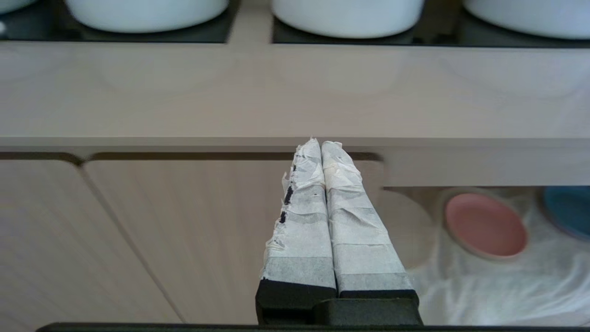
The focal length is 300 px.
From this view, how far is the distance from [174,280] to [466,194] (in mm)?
779

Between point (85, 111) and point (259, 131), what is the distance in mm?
232

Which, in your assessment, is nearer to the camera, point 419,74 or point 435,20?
point 419,74

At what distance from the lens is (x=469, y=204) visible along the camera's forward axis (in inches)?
33.16

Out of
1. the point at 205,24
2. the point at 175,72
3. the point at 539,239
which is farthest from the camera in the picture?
the point at 539,239

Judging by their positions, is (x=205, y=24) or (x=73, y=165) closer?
(x=73, y=165)

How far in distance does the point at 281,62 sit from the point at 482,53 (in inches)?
14.85

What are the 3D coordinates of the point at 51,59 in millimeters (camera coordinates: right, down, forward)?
(-401, -176, 493)

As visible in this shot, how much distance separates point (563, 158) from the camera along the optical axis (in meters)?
0.414

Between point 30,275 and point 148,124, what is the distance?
0.470 meters

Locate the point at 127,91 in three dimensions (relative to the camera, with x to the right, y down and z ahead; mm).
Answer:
(-240, -108, 429)

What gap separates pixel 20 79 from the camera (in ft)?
1.464

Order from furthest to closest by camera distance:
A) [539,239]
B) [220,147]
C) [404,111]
[539,239] > [404,111] > [220,147]

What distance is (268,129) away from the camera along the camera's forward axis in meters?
0.376

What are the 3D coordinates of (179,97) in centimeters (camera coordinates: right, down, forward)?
(-16.4, -9.8, 42.2)

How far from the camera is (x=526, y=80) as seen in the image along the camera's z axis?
49.7 centimetres

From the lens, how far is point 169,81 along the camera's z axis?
0.454 meters

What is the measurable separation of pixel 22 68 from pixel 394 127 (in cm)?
56.5

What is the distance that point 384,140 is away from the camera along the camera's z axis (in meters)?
0.374

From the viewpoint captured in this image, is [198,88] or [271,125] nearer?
[271,125]

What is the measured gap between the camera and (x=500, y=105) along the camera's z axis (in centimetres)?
43.8

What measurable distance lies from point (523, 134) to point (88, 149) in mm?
548

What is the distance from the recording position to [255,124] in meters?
0.383
